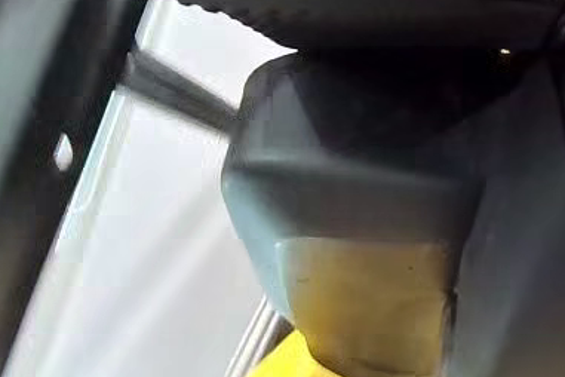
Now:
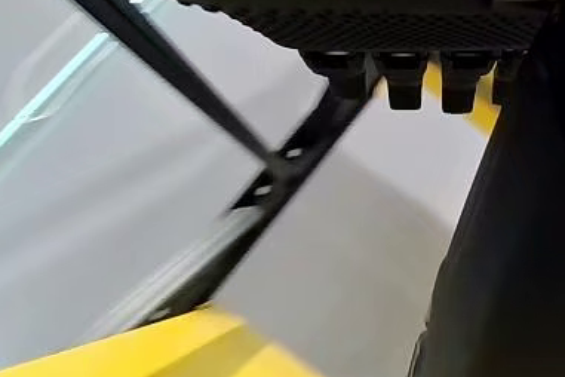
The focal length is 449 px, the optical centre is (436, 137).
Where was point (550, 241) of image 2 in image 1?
on the gripper
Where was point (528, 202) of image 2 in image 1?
on the gripper
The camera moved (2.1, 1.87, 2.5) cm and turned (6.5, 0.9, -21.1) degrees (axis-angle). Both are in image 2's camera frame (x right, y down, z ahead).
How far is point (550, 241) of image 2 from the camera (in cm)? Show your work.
In image 1: it moves with the camera, so can't triangulate
Depth by eye: about 6.2 cm
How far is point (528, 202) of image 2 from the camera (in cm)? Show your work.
In image 1: it moves with the camera, so can't triangulate
Depth by eye: about 6.2 cm
